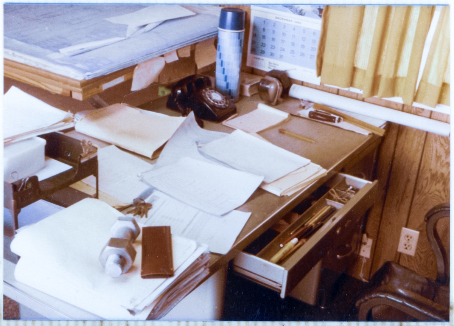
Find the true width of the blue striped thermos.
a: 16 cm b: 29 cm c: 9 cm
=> c
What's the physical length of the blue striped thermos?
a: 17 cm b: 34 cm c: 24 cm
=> b
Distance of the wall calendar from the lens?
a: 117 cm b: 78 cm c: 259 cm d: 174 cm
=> c
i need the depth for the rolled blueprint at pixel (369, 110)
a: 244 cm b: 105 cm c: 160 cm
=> a
